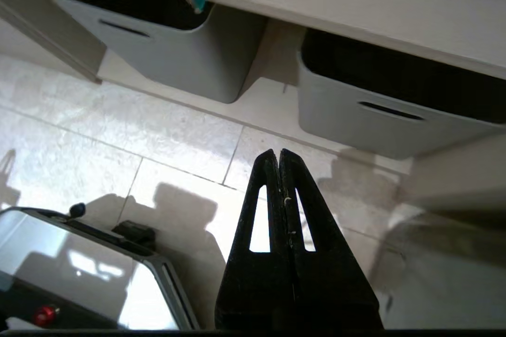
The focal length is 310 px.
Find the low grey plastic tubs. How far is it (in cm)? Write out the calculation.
Location: (392, 112)
Edges: (299, 79), (495, 131)
Size in the image = √((495 − 299)² + (131 − 79)²) = 203 px
Physical size ≈ 23.2 cm
Depth = focal length × physical size ÷ size in the image = 310 × 23.2 ÷ 203 = 35.4 cm
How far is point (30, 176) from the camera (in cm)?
73.6
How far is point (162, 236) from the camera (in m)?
0.687
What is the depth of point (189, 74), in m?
0.543
